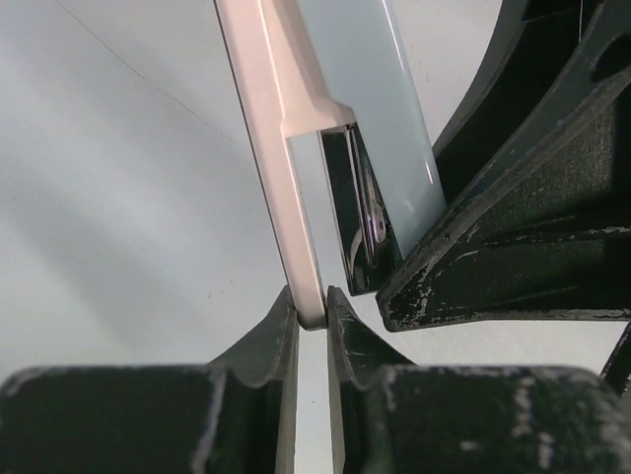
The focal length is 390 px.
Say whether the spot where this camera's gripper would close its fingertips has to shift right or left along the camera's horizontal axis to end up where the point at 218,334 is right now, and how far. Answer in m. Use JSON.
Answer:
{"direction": "left", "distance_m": 0.063}

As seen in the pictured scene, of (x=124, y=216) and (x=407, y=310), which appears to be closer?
(x=407, y=310)

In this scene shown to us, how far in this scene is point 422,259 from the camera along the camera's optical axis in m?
0.103

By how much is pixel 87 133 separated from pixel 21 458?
27.1 cm

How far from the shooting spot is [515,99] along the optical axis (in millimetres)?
119

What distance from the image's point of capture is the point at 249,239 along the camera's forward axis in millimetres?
265

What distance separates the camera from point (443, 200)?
0.358ft

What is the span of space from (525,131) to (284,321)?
3.06 inches

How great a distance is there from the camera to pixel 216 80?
282 mm

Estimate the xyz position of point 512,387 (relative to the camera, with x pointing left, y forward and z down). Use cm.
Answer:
(-1.6, 3.3, 1.3)

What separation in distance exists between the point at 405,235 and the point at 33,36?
0.956 feet

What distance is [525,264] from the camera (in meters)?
0.100

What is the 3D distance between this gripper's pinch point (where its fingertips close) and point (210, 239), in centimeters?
13.1

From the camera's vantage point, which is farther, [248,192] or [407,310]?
[248,192]

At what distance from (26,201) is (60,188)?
0.020 metres

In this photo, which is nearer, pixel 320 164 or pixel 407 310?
pixel 407 310

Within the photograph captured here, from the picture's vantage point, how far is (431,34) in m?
0.345

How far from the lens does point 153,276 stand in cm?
24.4

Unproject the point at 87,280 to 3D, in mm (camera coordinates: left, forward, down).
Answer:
(142, 234, 25)

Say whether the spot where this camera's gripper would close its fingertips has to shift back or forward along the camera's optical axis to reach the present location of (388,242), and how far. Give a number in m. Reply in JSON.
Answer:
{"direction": "back", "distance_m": 0.030}

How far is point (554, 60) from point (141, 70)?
258 millimetres

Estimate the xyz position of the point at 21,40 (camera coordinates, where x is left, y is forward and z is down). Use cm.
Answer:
(19.6, 25.2, -13.1)

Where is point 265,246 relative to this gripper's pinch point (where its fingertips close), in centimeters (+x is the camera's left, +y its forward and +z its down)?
(3.5, 11.8, -1.3)

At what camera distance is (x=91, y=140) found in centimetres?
25.1

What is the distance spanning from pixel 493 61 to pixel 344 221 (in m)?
0.070
